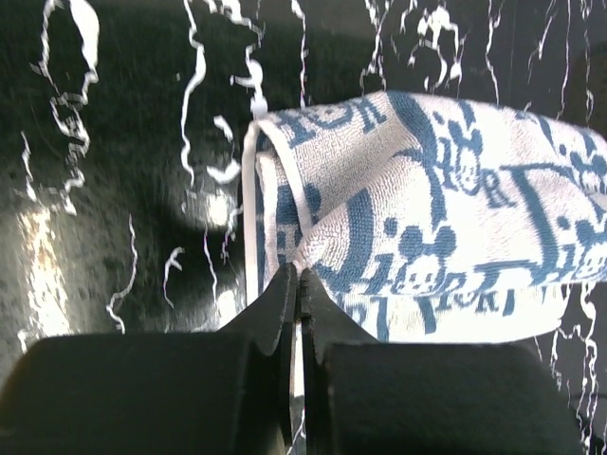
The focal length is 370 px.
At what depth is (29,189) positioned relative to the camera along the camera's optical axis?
0.144 m

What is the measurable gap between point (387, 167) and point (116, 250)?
0.123 meters

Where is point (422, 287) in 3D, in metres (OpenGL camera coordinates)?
(0.053, -0.026, -0.167)

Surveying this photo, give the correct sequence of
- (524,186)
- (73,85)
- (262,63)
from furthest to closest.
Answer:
(524,186)
(262,63)
(73,85)

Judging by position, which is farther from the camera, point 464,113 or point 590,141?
point 590,141

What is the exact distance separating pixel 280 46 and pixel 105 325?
0.152 meters

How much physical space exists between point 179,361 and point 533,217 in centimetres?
19.8

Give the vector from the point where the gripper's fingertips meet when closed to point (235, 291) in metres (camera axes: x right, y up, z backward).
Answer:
(-0.033, -0.011, -0.036)

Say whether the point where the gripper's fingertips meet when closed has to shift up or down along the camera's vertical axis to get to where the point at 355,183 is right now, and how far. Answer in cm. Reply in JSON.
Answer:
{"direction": "up", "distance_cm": 4.0}

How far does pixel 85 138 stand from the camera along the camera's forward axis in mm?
149

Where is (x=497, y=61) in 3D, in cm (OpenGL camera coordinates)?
(12.4, 10.9, -23.5)

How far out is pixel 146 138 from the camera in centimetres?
15.9

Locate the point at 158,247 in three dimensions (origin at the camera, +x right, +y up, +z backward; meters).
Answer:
(-0.066, -0.008, -0.167)

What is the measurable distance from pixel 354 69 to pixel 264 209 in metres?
0.096

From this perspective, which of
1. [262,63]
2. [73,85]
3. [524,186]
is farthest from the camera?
[524,186]

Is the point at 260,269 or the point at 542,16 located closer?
the point at 260,269

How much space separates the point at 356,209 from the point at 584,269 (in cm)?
14.1

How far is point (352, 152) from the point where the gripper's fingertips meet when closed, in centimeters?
6.1

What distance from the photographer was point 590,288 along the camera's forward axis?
31.8cm

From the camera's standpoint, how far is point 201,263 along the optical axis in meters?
0.176

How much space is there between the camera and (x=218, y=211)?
176mm

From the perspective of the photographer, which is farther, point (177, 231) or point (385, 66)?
point (385, 66)

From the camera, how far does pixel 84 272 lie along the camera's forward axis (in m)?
0.156

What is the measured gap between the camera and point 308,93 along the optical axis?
0.186 meters

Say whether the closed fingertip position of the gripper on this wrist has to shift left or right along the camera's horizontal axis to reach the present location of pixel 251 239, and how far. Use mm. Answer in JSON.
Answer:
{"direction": "left", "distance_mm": 24}

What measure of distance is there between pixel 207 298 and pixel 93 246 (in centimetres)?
5.5

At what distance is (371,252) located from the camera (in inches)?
5.85
